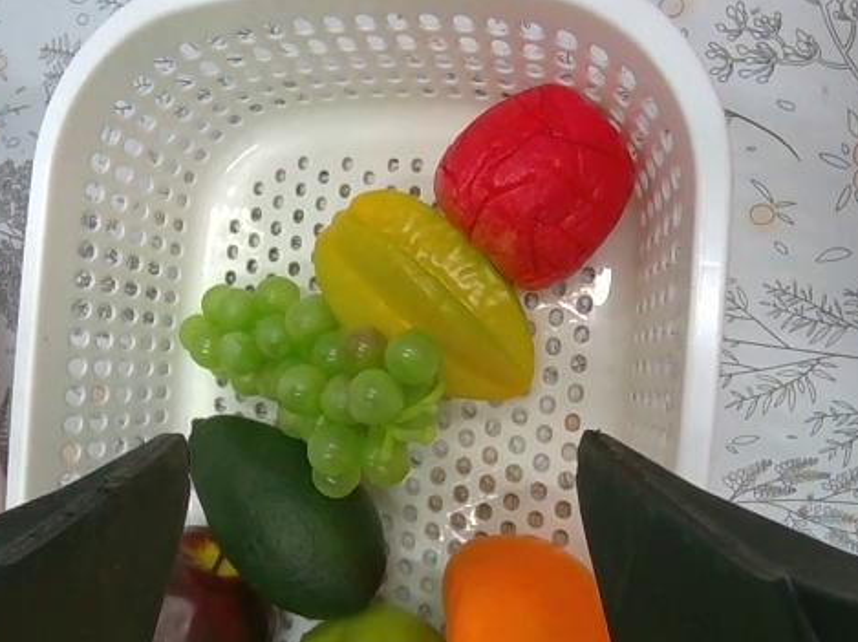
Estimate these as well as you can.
Operator: To measure how far the red fruit at (x=536, y=180) is from the gripper, holding the tape's zero end at the gripper, which way would the tape run as seen from the camera, left or right?
Robot: Right
Operator: A gripper heading camera-right to come level with the red fruit at (x=536, y=180) halts here. Which error is this, stopped short or overshot?
Robot: Stopped short
